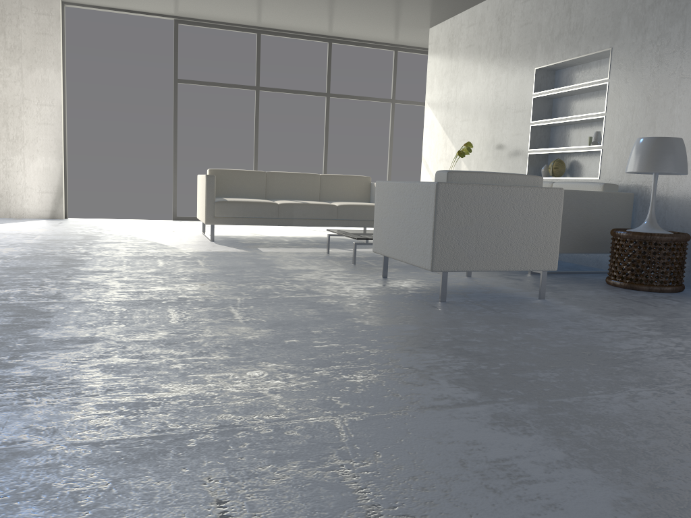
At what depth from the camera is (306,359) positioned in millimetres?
1930

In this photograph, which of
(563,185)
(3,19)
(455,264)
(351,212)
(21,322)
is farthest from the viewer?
(3,19)

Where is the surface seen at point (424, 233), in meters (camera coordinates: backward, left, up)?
(-3.00, -0.40, 0.13)

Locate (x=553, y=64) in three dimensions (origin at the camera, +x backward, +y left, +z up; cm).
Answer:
(-515, -179, 168)

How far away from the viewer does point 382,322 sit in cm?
250

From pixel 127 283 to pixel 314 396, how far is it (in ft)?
6.12

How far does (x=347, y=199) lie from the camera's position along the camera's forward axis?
6321 mm

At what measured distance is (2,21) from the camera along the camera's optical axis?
21.7 feet

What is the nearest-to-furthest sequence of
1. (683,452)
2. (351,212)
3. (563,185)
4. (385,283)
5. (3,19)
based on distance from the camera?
(683,452) < (385,283) < (563,185) < (351,212) < (3,19)

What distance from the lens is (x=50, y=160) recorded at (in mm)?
6963

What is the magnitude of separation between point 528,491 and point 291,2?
635 cm

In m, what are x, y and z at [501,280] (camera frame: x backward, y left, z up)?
(-3.81, -0.99, -0.14)

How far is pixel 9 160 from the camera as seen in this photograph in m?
6.83

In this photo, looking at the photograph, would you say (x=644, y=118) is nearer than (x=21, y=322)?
No

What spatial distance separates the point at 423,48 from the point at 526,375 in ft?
24.1

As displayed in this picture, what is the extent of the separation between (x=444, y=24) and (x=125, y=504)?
6.92m

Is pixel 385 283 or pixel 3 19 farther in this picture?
pixel 3 19

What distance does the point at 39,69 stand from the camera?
6804 millimetres

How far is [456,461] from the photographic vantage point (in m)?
1.26

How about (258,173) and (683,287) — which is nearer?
(683,287)

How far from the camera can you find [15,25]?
263 inches

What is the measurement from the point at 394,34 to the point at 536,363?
6.56 m

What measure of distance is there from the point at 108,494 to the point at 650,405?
1.39 meters
